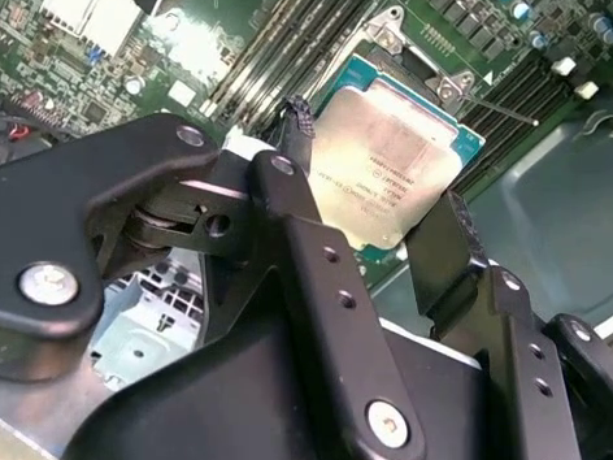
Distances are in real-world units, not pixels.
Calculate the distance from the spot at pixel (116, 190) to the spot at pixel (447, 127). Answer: Approx. 9.6 centimetres.
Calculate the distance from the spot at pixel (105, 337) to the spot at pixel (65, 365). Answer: Approx. 26.8 centimetres.
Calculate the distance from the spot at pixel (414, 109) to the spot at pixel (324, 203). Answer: Approx. 3.8 centimetres.
